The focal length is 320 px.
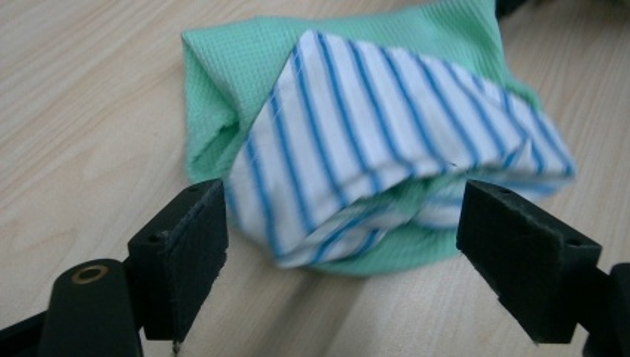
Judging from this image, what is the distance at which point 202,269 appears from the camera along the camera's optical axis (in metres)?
0.078

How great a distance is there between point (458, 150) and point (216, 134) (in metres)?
0.102

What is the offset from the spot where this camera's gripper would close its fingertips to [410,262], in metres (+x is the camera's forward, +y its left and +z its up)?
(0.028, -0.032, -0.029)

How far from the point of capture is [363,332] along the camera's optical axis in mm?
132

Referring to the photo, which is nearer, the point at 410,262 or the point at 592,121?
the point at 410,262

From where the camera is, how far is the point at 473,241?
0.286 feet

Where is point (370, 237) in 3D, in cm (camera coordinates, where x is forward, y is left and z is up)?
(13.1, -2.3, -2.4)

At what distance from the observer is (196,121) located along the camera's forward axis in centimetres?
15.2

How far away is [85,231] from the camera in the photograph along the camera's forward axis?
0.134 m

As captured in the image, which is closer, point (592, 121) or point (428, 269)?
point (428, 269)

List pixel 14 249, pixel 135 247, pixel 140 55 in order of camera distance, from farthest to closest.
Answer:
pixel 140 55, pixel 14 249, pixel 135 247

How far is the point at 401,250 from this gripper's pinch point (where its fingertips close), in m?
0.047

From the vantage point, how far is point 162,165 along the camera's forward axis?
0.147 meters

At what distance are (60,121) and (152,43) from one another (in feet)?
0.194

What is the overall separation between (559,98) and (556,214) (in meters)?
0.074

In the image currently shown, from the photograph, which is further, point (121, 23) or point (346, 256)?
point (121, 23)

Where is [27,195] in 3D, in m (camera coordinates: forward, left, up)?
(0.136, 0.122, -0.007)

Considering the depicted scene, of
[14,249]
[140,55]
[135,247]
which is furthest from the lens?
[140,55]

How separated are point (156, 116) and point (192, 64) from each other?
0.031 m

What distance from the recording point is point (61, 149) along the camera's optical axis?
5.70 inches

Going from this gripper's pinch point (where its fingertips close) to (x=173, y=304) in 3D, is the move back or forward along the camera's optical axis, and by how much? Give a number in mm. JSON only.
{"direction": "back", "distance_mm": 49}

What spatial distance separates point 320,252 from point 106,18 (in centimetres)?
16.9

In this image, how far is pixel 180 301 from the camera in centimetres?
6.6

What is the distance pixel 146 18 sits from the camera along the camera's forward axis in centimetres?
17.6

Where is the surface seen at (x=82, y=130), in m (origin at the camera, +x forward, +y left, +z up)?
(0.149, 0.108, 0.023)

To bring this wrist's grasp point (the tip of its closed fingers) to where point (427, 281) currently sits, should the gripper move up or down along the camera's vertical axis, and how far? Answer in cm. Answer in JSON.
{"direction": "down", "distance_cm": 3.8}
